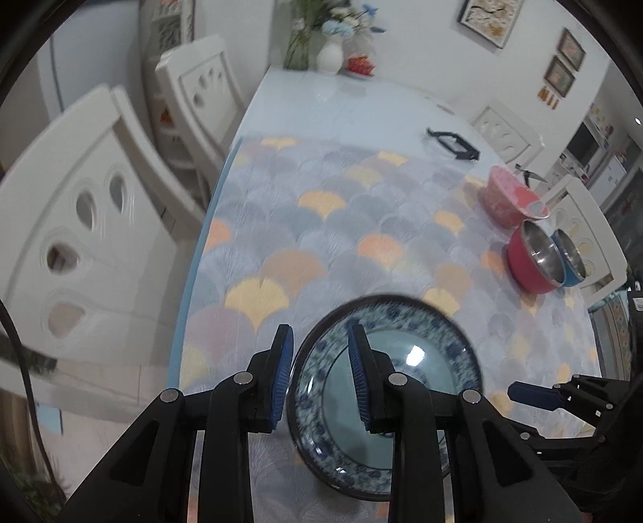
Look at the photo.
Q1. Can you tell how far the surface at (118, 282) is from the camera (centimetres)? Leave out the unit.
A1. 23.0

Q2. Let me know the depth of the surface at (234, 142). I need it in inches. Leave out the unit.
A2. 14.0

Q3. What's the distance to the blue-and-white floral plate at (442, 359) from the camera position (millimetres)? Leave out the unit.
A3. 196

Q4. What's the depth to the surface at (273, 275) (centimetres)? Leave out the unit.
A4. 22.9

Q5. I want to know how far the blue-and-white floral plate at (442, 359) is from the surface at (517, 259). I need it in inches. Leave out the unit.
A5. 8.4

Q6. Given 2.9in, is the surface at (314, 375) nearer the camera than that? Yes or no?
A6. No.

